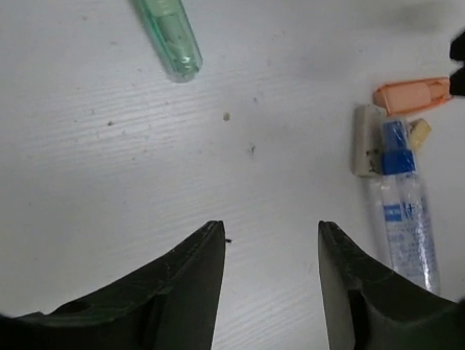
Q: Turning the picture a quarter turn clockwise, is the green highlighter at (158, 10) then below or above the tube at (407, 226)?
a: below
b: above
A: b: above
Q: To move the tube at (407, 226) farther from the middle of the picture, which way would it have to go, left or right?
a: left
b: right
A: b: right
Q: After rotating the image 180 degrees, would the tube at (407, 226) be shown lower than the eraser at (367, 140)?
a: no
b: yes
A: a: no
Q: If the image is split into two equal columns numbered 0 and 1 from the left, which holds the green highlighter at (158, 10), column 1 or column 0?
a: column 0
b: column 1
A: a: column 0
